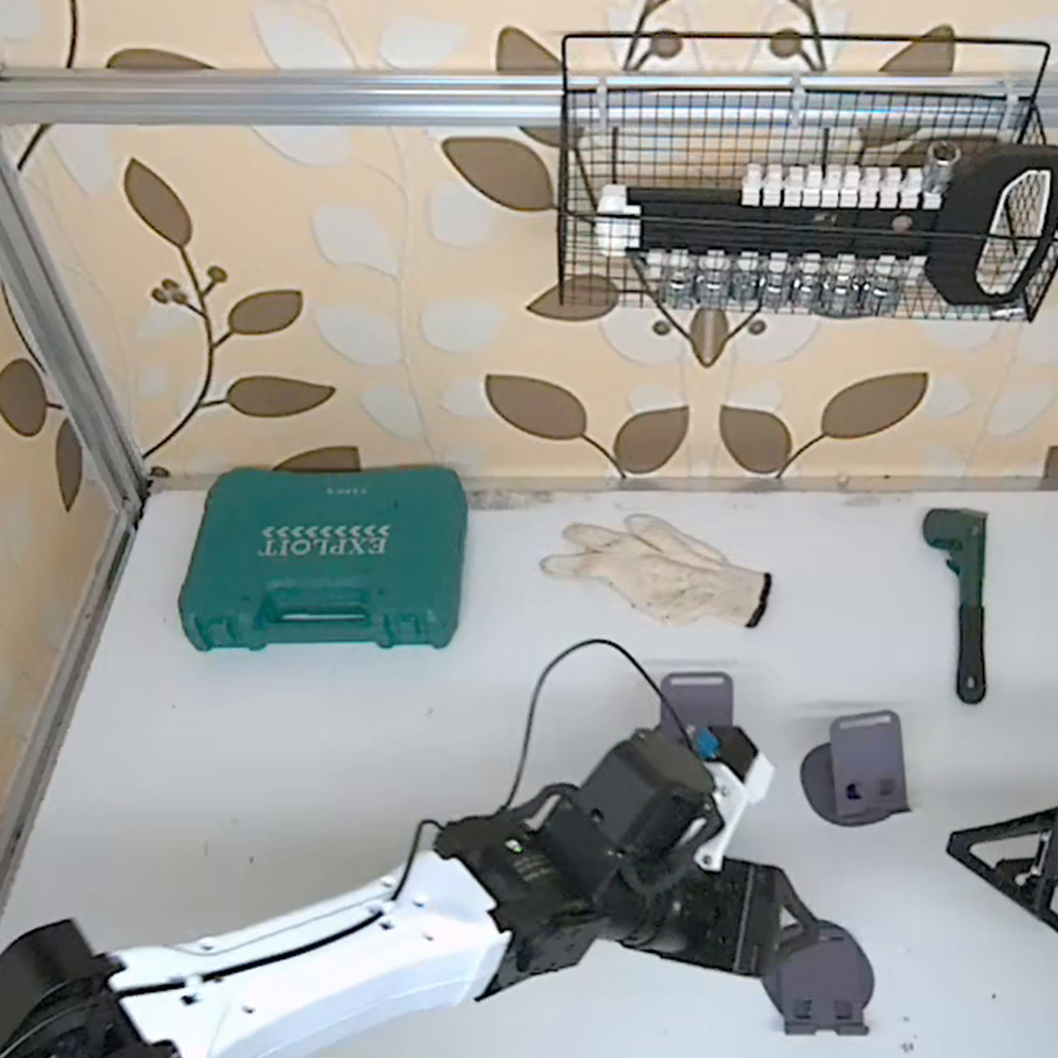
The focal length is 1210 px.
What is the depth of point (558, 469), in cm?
125.1
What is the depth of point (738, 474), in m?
1.257
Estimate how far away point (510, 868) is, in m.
0.609
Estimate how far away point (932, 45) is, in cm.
91.1
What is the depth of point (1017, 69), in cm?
91.4
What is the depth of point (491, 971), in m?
0.580
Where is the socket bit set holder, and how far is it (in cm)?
(960, 225), 84.5 cm
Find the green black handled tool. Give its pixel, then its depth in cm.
(963, 538), 116.5 cm
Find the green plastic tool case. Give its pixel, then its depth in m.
(279, 555), 1.113 m
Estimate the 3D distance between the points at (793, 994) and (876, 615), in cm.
37.9
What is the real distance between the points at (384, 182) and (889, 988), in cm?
75.7
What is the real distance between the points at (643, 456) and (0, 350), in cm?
60.0
